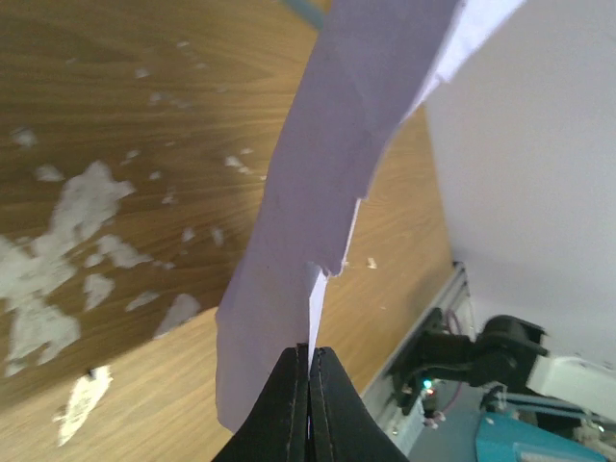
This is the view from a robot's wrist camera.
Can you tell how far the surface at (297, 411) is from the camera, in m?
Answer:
0.065 m
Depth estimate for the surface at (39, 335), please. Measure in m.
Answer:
0.172 m
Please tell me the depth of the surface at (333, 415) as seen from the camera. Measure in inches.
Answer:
2.4 in
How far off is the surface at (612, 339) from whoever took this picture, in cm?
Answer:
67.3 cm
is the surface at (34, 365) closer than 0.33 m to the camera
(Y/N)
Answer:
Y
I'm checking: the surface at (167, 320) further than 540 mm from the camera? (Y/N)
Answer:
N
